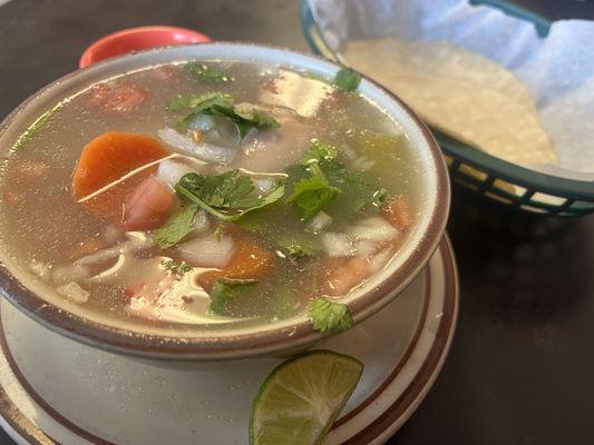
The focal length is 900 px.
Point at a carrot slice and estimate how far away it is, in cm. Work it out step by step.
Pixel: (113, 168)
Endpoints: (85, 205), (144, 136)
Span in pixels = √((144 - 85)² + (205 - 136)²) = 91 px
Real span ≈ 3.2 cm
Depth = focal length × real span / span in pixels = 900 × 3.2 / 91 = 31.6 cm
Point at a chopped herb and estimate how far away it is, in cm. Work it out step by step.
Pixel: (225, 194)
Endpoints: (175, 188), (278, 199)
Span in pixels = √((278 - 175)² + (199 - 188)²) = 104 px
Real span ≈ 3.5 cm
Depth = focal length × real span / span in pixels = 900 × 3.5 / 104 = 30.3 cm
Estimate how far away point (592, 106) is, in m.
0.42
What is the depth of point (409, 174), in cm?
32.0
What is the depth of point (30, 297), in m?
0.27
